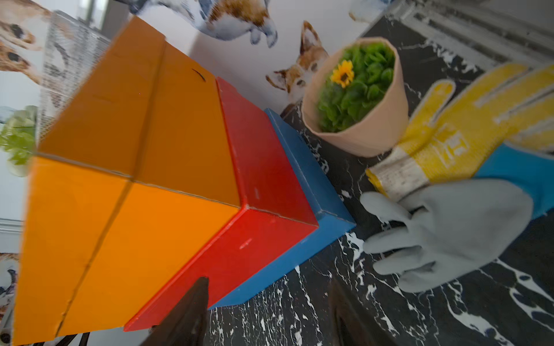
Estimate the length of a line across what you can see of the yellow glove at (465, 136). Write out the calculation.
Actual size: about 13.1 cm
Opposite edges: (447, 80), (476, 171)
Size in pixels = sqrt((476 - 447)^2 + (171 - 80)^2) = 96 px
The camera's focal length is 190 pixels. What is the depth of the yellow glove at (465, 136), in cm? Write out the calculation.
Distance from the camera = focal length * actual size / size in pixels = 190 * 13.1 / 96 = 25.9 cm
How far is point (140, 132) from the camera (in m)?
0.135
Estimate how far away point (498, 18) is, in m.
0.298
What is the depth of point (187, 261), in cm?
20.3
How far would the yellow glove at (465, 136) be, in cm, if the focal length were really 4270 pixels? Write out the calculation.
Distance from the camera = focal length * actual size / size in pixels = 4270 * 13.1 / 96 = 582.7 cm
